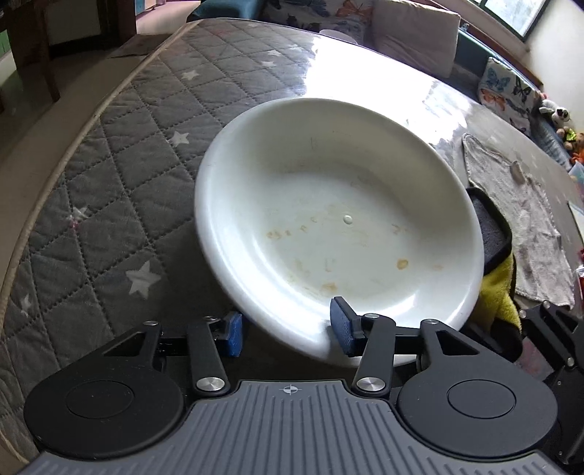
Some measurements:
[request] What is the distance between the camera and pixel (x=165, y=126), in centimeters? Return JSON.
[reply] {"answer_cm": 22.6}
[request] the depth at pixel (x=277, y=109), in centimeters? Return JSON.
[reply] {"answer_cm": 20.1}
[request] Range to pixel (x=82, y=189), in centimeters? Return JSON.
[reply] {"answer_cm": 17.9}
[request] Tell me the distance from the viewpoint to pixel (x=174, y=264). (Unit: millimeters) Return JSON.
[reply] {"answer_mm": 171}
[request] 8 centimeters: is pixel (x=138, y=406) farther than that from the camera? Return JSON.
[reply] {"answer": false}
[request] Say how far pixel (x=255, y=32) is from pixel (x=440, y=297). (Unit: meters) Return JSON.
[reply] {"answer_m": 0.475}
